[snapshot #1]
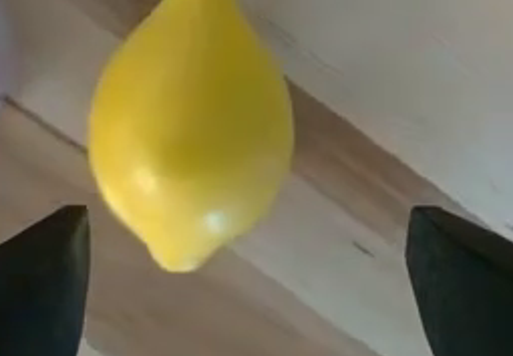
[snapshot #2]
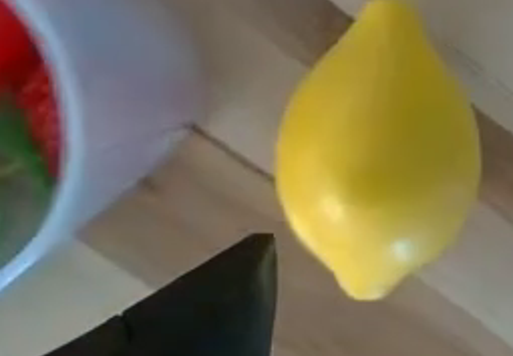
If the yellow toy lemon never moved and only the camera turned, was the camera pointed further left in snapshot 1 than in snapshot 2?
no
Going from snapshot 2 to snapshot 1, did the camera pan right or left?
right
